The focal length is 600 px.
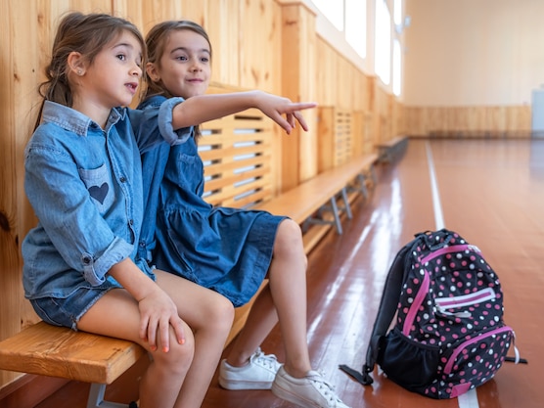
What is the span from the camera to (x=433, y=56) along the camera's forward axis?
73.3 feet

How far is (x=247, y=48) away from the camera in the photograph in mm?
3953

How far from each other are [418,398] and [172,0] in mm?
2037

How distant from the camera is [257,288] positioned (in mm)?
1778

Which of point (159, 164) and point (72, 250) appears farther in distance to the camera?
point (159, 164)

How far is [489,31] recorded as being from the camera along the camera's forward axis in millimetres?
21737

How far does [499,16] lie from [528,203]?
17.8 meters

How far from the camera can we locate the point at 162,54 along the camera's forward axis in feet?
6.32

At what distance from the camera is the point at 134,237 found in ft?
5.15

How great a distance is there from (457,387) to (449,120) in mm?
22076

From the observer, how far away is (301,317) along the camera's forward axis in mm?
1859

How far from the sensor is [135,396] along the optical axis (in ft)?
6.67

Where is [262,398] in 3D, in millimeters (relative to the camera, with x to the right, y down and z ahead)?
(-31, 650, 2010)

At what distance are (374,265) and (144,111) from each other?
245 centimetres

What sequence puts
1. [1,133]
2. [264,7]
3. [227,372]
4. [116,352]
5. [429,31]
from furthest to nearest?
1. [429,31]
2. [264,7]
3. [227,372]
4. [1,133]
5. [116,352]

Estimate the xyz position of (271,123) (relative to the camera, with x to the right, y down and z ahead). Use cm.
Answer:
(0, -56, 418)

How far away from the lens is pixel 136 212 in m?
1.60

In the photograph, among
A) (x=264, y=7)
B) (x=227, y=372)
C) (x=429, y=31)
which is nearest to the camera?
(x=227, y=372)

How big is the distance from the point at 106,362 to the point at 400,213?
4.80 meters

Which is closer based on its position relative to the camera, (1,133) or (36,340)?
(36,340)

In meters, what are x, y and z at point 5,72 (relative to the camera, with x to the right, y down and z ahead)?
(-0.78, -0.38, 1.75)

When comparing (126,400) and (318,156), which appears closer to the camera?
(126,400)

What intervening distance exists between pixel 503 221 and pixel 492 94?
18524 millimetres
